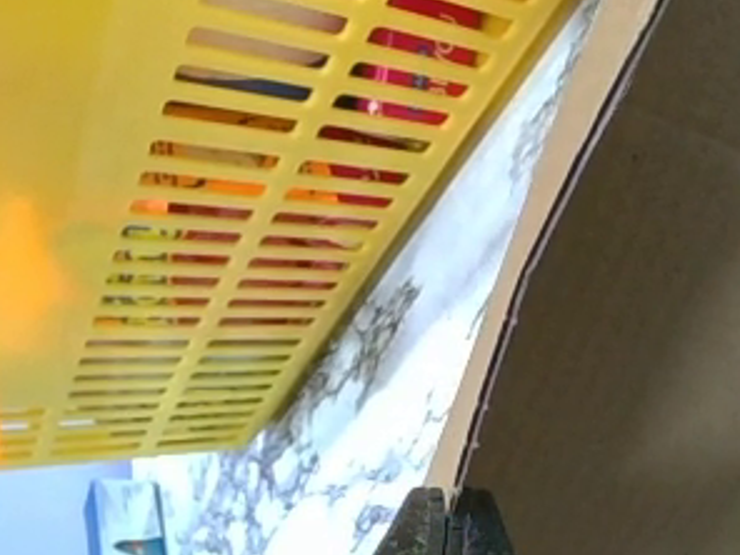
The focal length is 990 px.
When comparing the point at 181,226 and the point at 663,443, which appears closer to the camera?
the point at 663,443

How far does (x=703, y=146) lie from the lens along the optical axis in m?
0.147

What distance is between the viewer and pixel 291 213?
1.217ft

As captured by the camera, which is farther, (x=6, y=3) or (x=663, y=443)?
(x=6, y=3)

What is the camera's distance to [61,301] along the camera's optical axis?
38.0 centimetres

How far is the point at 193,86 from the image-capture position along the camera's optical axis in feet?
0.985

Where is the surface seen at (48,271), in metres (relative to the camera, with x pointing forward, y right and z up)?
(0.361, -0.111, 0.001)

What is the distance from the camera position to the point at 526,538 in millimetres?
178

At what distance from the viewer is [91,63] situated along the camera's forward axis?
285 millimetres

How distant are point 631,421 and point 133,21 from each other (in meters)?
0.177

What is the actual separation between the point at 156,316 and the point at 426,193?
119 mm

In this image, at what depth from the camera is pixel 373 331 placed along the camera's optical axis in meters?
0.427

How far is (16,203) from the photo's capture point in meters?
0.327

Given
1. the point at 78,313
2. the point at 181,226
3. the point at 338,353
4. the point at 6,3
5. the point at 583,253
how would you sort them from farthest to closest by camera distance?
the point at 338,353
the point at 78,313
the point at 181,226
the point at 6,3
the point at 583,253

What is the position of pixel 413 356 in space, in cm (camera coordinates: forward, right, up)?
(38.7, 1.8, -3.1)

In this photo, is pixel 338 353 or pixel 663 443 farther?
pixel 338 353

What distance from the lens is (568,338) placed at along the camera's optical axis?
161 mm

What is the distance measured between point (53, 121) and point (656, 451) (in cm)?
20.4

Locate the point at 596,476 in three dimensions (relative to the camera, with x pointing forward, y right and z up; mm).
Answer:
(173, 41, -36)

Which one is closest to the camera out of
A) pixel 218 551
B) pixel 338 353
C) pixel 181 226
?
pixel 181 226

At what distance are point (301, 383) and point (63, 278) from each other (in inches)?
6.48

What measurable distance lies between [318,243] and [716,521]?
23.6 centimetres

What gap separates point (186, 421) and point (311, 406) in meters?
0.062
